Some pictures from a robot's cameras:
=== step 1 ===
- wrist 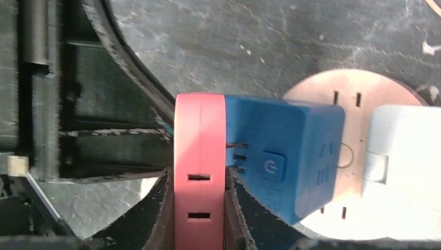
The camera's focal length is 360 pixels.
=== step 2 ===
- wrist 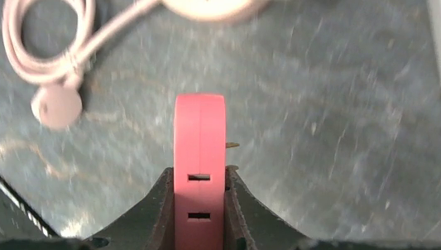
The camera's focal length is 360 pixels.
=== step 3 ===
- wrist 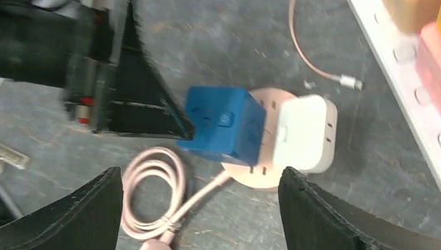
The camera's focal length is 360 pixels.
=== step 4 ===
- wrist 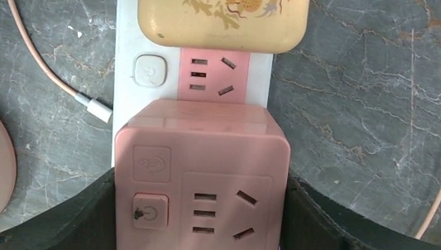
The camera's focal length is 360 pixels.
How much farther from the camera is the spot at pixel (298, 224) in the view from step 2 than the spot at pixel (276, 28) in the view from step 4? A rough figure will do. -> 152 mm
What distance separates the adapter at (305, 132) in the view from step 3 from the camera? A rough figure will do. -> 304 mm
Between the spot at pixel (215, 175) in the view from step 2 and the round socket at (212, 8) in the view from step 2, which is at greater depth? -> The round socket at (212, 8) in the view from step 2
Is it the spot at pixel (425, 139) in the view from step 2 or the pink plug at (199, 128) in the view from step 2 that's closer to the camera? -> The pink plug at (199, 128) in the view from step 2
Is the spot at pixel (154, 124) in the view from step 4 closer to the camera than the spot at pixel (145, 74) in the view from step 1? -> Yes
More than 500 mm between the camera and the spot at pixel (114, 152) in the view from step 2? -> No
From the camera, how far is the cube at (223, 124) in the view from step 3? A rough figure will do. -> 304 mm
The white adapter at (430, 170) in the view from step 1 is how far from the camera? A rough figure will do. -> 160 mm
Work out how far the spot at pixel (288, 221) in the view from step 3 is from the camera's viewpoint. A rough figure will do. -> 132 mm
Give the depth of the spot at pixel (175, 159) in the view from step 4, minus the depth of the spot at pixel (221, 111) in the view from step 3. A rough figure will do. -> -196 mm
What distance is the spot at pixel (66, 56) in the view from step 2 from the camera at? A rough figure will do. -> 276 mm
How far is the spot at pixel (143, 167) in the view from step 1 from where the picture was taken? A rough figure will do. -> 175 mm
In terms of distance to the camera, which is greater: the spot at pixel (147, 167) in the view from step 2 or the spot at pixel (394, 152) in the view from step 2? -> The spot at pixel (147, 167) in the view from step 2
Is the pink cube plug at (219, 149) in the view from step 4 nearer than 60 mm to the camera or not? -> No
